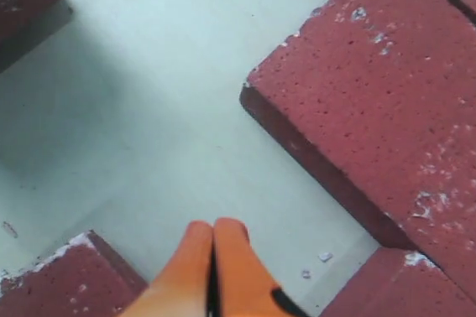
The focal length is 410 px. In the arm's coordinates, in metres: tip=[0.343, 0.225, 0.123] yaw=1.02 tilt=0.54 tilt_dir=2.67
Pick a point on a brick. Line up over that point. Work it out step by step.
Brick: at (51, 307)
Spot straight below the gripper: (221, 231)
Offset right in the image ≈ -0.080 m
Offset up in the image ≈ -0.035 m
Image right, in the arm's axes = (cos(yaw), sin(yaw)) = (cos(1.02), sin(1.02)) = (0.523, 0.852)
Image up, in the arm's axes = (-sin(yaw), cos(yaw)) = (-0.852, 0.523)
Move = offset right × image right + offset up × image up = -0.080 × (0.523, 0.852) + (-0.035) × (-0.852, 0.523) = (-0.012, -0.086) m
New position = tip + move = (0.343, 0.225) + (-0.012, -0.086) = (0.331, 0.139) m
Distance to move = √((-0.012)² + (-0.086)²) = 0.087 m
Lined up before the move (within 0.02 m)? 0.087 ≥ 0.02, so no
